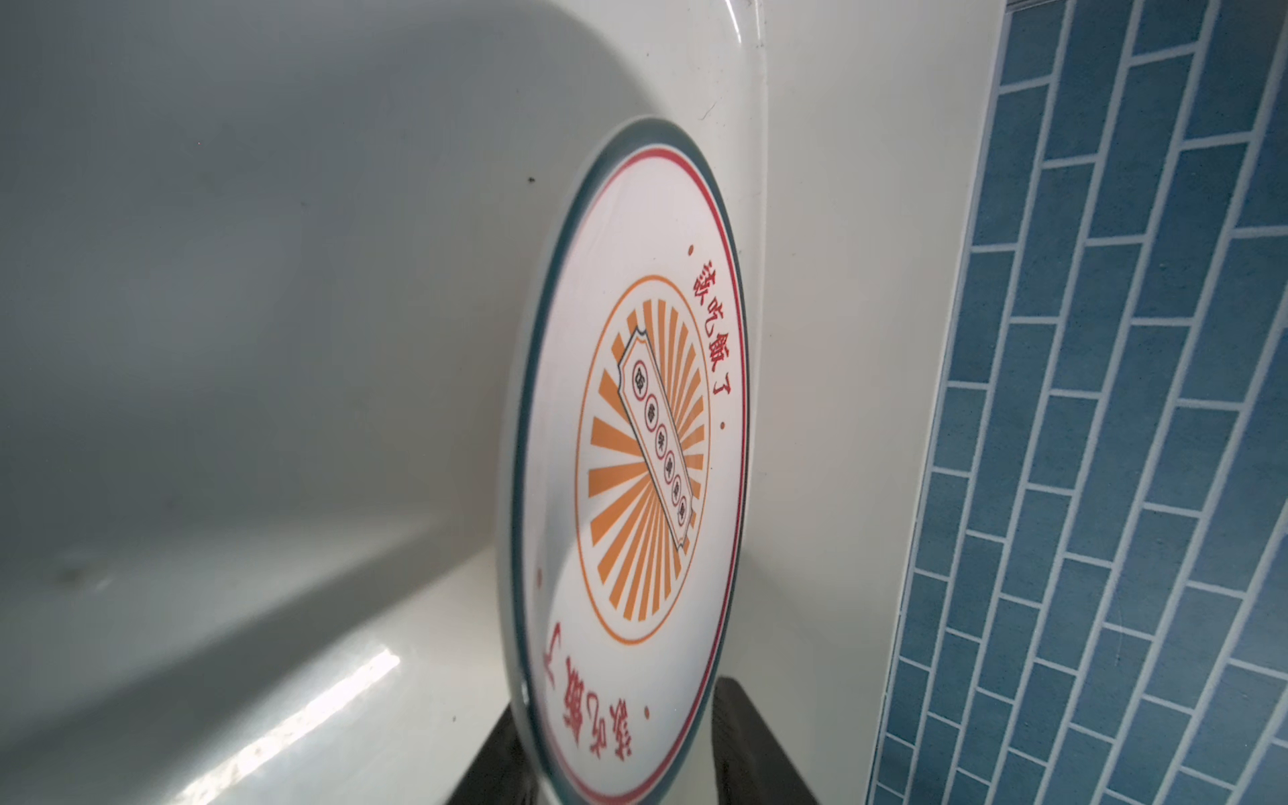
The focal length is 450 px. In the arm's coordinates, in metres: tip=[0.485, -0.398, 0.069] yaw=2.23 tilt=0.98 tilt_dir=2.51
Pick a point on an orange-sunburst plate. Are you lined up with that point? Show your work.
Orange-sunburst plate: pixel (648, 446)
Spot straight below the gripper: (590, 684)
Error right in the picture ≈ 0.046 m
Error up in the picture ≈ 0.039 m
Picture right, in the arm's axes = (cos(yaw), sin(yaw)) = (cos(2.23), sin(2.23)) = (-0.612, 0.790)
Picture up, in the arm's axes = (-sin(yaw), cos(yaw)) = (-0.790, -0.612)
Move = error right * picture right + error up * picture up = 0.046 * (-0.612, 0.790) + 0.039 * (-0.790, -0.612) = (-0.059, 0.012) m
New position = tip + move = (0.485, -0.398) + (-0.059, 0.012) = (0.426, -0.386) m
Length of the move = sqrt((-0.059)^2 + 0.012^2) = 0.060 m
Lined up (within 0.02 m)? 0.060 >= 0.02, so no
